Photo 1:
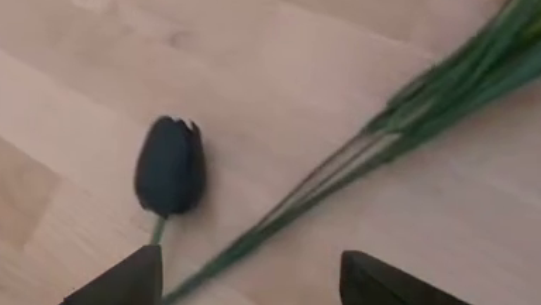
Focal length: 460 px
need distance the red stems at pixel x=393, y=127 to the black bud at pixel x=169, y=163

101 mm

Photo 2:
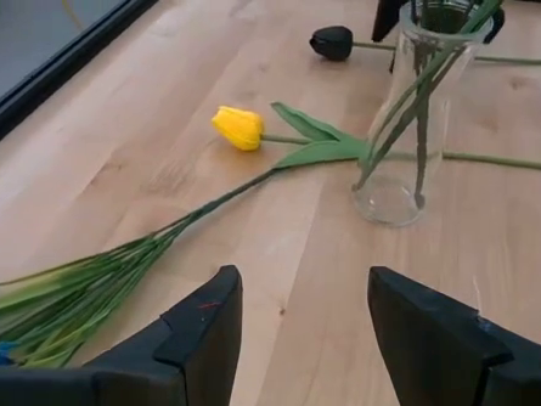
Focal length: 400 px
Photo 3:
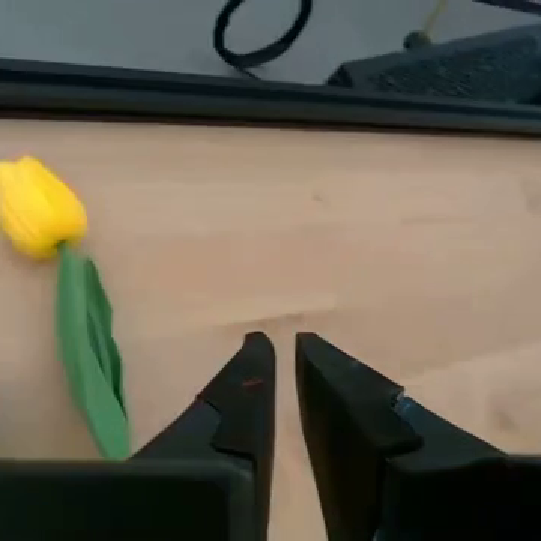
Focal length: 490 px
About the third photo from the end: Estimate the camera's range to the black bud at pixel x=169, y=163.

207 mm

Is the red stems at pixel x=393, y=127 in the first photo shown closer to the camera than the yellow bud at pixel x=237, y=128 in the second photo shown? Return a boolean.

True

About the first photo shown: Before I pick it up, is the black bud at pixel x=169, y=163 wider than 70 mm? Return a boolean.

False

